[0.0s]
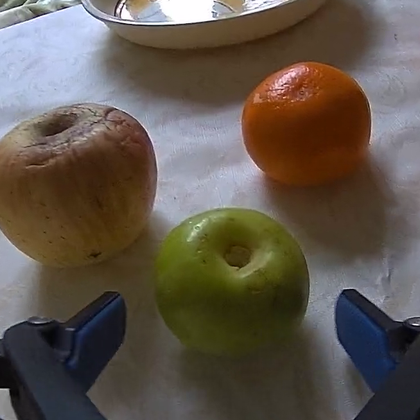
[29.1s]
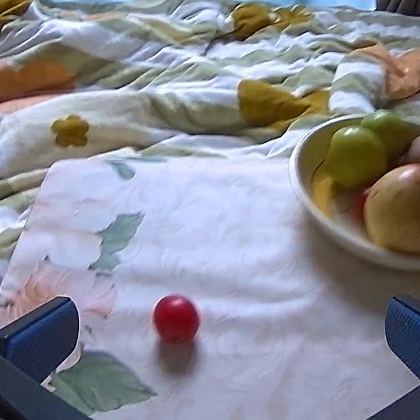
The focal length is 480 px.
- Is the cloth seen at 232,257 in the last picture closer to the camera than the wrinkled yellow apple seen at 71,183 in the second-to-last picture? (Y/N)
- N
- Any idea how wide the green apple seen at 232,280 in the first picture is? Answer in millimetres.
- About 46 millimetres
